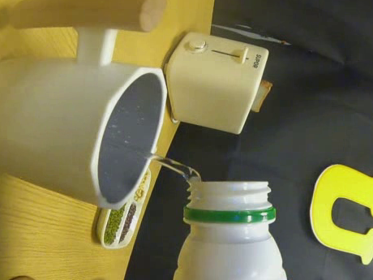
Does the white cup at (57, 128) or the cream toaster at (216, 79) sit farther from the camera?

The cream toaster lies farther out.

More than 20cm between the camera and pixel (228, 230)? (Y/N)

N.

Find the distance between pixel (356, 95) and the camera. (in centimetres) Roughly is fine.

I'd say 79cm.

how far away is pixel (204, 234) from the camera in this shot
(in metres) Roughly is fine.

That's 0.09m.

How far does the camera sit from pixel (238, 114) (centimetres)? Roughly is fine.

Maybe 47cm.

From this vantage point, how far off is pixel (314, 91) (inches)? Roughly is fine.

I'd say 31in.

